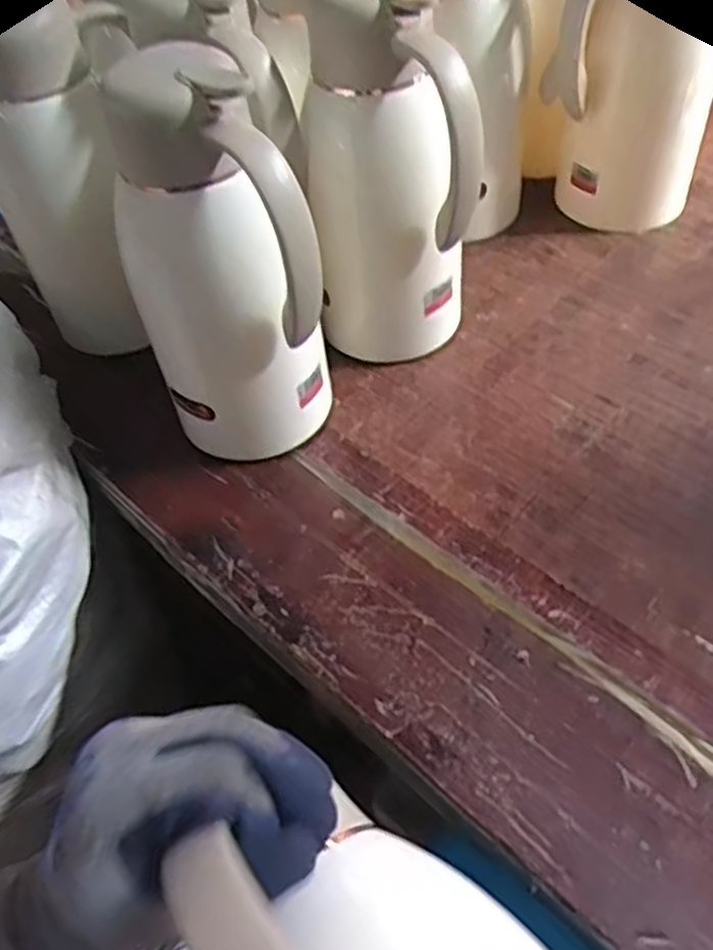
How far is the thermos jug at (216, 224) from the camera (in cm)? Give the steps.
Edges: (173, 42), (266, 460)
Real size ≈ 30.2 cm
Apparent size = √((266 - 173)² + (460 - 42)²) = 428 px
Focal length ≈ 750 px
Distance = focal length · real size / apparent size = 750 · 30.2 / 428 = 52.9 cm
